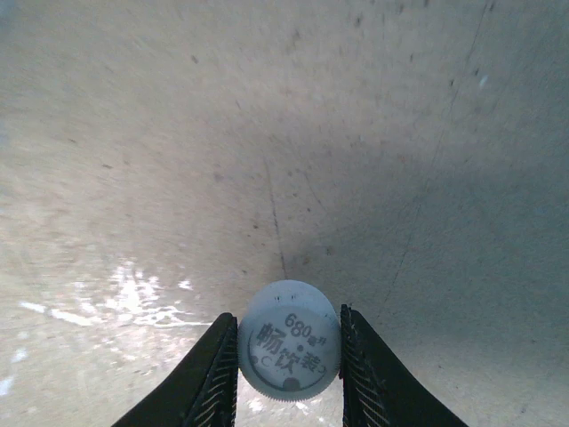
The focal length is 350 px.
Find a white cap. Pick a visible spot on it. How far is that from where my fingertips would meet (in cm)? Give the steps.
Where the fingertips would meet: at (290, 330), depth ~ 9.6 cm
White cap: at (289, 328), depth ~ 9.2 cm
Forward = object depth - fingertip depth = 9.2 - 9.6 = -0.4 cm
Right of the fingertips ~ 0.0 cm
Down from the fingertips ~ -0.2 cm
Total distance = sqrt(forward**2 + right**2 + down**2) = sqrt((-0.4)**2 + 0.0**2 + (-0.2)**2) = 0.4 cm
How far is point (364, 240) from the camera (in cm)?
11.6
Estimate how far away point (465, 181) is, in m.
0.12
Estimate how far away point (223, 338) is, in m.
0.08
